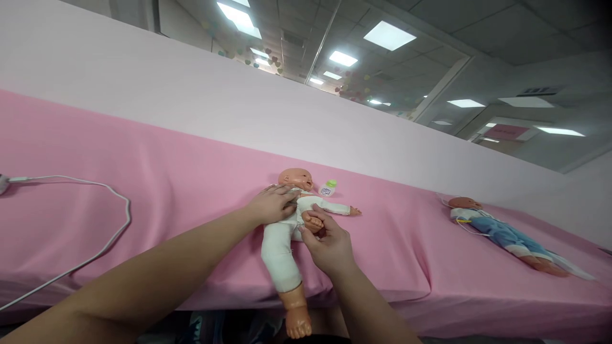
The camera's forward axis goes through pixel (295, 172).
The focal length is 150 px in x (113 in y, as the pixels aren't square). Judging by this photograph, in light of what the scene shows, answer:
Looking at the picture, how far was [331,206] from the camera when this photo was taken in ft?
1.657

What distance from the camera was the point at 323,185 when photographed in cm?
59.8

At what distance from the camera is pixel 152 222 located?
328 millimetres

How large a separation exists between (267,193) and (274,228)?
10.6cm

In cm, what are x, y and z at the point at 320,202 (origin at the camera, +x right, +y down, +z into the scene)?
(6.1, 9.9, 37.3)

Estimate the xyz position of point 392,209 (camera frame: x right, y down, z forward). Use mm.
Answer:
(423, 219, 671)

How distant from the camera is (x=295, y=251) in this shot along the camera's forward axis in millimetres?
348

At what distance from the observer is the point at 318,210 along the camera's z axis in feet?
1.100

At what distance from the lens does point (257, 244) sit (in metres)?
0.340

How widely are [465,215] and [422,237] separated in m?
0.617

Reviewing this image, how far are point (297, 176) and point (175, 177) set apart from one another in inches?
14.96

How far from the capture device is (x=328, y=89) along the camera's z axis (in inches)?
207.70

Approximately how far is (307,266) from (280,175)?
34.0cm

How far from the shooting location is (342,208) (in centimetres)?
51.5

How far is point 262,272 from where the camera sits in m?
0.291

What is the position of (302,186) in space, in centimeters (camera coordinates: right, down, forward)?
(2.0, 6.3, 49.0)

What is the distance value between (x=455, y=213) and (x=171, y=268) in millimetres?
1276

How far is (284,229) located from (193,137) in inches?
31.31
